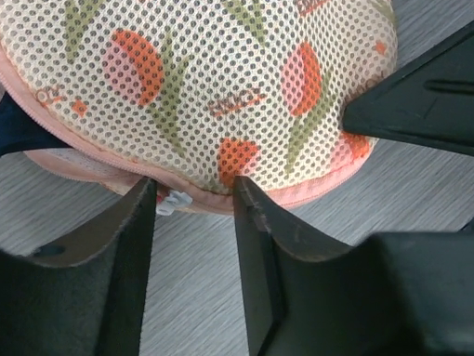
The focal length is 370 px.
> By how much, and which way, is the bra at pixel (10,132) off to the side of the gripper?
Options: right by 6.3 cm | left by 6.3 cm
left by 6.3 cm
